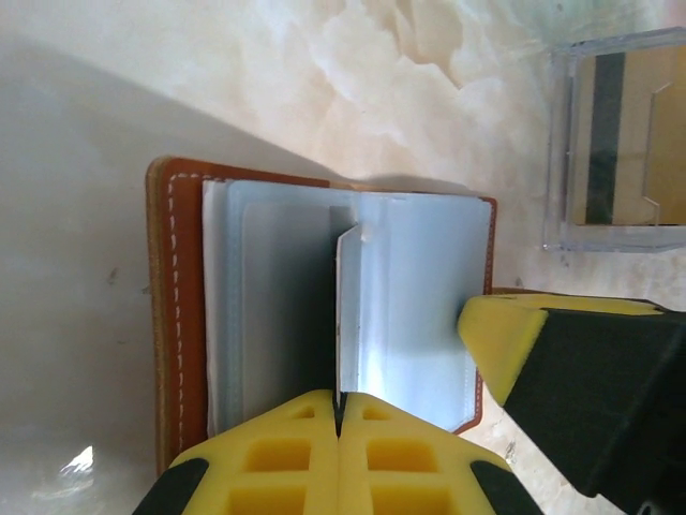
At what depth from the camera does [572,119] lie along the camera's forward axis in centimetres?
22.3

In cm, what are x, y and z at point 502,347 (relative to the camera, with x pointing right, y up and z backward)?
(5.6, -2.9, -14.2)

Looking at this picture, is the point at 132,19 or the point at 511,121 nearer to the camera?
the point at 132,19

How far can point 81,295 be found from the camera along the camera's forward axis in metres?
0.09

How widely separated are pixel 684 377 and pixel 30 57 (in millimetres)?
175

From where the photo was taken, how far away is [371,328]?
0.455ft

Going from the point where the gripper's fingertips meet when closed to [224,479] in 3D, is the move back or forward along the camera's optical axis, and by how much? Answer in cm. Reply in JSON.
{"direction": "back", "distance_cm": 3.5}

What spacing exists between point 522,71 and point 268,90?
139mm

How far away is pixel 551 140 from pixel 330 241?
16.3 cm

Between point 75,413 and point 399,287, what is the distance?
0.10 meters

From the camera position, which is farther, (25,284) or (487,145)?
(487,145)

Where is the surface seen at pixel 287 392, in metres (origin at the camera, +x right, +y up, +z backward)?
(-0.013, -0.035, -0.113)

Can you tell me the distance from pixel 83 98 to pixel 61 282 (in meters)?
0.04

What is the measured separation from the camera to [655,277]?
37.9cm

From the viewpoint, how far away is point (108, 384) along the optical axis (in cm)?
9.6

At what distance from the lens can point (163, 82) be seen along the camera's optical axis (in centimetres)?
9.6

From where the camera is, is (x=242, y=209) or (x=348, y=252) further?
(x=348, y=252)

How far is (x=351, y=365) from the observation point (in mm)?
131

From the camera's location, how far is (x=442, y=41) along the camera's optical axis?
15.5cm

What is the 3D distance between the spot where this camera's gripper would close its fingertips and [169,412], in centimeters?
3.9

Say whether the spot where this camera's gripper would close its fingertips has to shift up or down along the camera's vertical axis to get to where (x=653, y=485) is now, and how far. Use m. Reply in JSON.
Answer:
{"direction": "down", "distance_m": 0.030}

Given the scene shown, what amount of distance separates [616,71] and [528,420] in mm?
181

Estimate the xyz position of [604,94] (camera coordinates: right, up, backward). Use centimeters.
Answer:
(13.7, 8.5, -21.2)

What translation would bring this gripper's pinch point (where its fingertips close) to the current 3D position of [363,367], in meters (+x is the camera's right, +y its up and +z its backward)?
(0.008, -0.001, -0.046)

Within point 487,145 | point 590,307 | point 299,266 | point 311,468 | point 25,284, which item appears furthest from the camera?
point 487,145

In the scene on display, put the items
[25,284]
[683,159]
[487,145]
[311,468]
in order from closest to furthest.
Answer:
[311,468]
[25,284]
[487,145]
[683,159]

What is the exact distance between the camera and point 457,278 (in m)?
0.17
